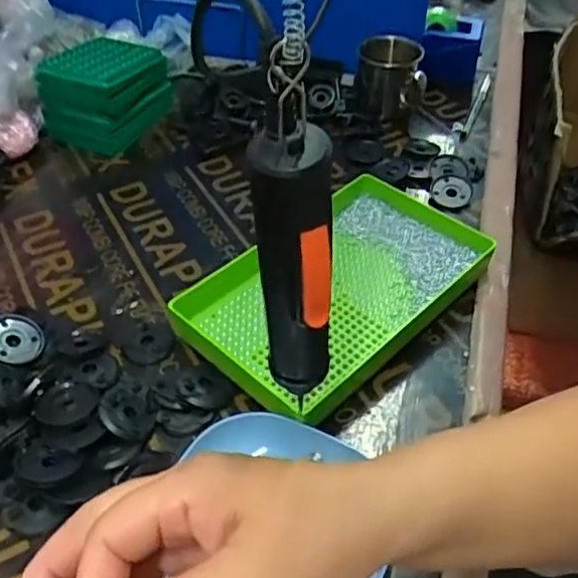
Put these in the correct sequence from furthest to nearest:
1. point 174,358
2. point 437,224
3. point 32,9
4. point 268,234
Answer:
point 32,9 → point 437,224 → point 174,358 → point 268,234

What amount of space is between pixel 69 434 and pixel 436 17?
60.9cm

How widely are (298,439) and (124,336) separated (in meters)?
0.178

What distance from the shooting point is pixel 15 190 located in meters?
0.657

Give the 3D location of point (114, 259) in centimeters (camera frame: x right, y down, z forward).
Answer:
(-16.2, -2.7, 58.0)

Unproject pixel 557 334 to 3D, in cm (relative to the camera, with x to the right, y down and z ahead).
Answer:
(36.9, 6.3, 86.2)

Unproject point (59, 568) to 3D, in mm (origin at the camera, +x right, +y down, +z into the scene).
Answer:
(-95, 115, 256)

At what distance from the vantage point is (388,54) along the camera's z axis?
2.508 feet

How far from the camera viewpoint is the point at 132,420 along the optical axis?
1.422 feet

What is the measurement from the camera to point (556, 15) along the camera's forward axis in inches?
45.20

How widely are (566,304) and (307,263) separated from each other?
664 millimetres

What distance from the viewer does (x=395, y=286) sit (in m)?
0.533

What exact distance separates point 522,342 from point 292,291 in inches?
25.38

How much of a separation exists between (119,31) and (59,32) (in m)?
0.069

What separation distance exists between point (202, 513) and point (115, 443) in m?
0.212

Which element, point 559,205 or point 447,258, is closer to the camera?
point 447,258

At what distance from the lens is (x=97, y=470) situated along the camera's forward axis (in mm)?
415

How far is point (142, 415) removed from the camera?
0.442 m

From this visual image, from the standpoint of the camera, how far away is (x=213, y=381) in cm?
46.7

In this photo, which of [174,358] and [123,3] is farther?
[123,3]

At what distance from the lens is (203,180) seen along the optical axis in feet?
2.173

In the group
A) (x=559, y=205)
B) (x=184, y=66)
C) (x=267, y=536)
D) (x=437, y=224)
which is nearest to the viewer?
(x=267, y=536)

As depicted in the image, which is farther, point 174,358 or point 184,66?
point 184,66
